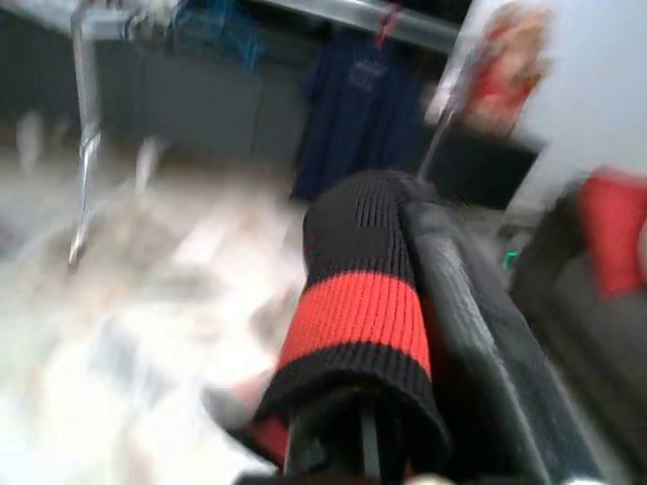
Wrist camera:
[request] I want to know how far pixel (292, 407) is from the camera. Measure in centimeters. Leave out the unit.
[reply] 7.2
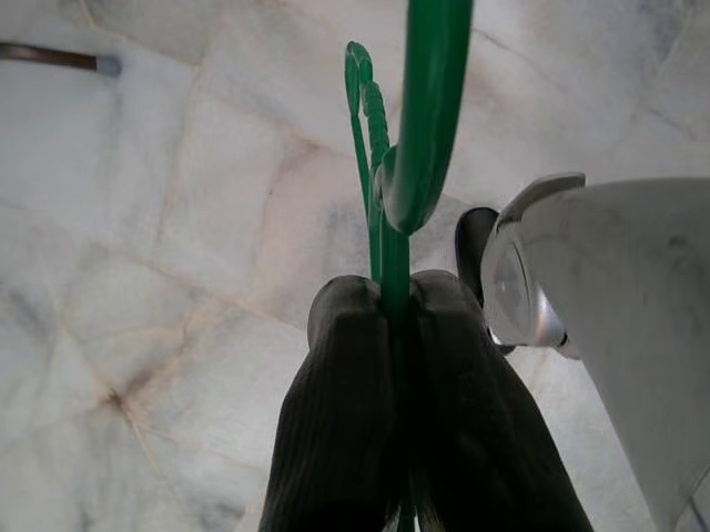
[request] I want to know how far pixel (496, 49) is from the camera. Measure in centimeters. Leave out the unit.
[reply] 56.3
